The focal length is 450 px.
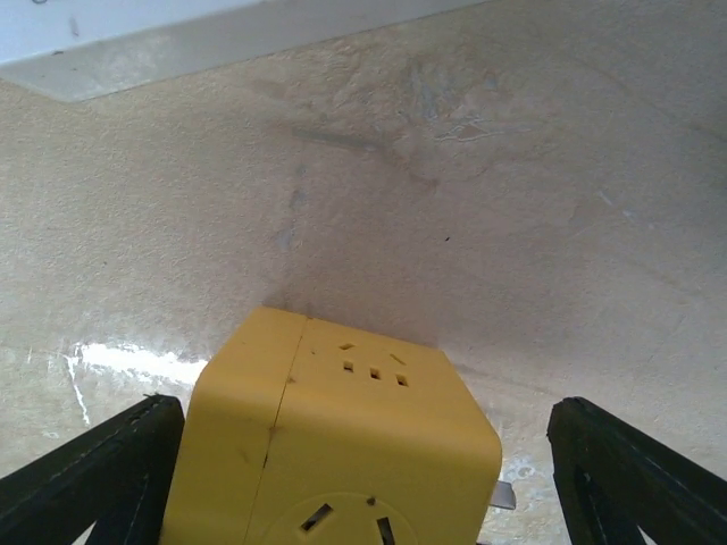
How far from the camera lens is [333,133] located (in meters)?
0.128

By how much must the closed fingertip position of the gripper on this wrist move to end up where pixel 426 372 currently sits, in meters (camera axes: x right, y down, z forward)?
(0.014, -0.009, 0.012)

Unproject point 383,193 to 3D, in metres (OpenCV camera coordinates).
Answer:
(0.006, -0.023, 0.131)

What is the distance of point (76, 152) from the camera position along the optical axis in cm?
12.6

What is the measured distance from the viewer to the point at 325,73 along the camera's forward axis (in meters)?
0.126

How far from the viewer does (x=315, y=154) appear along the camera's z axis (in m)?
0.129

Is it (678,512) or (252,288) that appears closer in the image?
(678,512)

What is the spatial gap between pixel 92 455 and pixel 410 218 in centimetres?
9.6

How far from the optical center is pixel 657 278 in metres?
0.138

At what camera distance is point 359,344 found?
0.383 ft

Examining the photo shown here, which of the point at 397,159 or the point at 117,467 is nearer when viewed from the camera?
the point at 117,467

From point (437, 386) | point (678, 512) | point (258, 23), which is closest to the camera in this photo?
point (678, 512)

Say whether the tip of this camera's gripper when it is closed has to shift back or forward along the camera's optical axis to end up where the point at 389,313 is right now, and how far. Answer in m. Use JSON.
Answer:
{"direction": "forward", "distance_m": 0.041}

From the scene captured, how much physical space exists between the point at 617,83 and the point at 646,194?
3.4 cm

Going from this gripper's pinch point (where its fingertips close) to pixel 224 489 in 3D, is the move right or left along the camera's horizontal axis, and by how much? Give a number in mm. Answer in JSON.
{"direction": "left", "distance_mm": 24}

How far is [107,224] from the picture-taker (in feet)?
0.423

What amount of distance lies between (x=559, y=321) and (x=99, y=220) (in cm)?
14.2

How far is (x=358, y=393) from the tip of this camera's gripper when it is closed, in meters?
0.017

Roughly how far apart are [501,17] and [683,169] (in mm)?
72

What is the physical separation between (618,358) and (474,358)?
4.7 centimetres

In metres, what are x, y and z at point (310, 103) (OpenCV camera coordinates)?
(-0.015, -0.047, 0.127)

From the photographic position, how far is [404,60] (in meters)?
0.126

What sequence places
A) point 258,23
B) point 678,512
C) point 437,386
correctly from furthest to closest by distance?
point 258,23 > point 437,386 > point 678,512

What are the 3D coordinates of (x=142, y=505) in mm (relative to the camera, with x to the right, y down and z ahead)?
(-41, 44, 82)

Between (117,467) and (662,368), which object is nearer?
(117,467)

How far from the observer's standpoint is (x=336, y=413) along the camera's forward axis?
0.075 meters
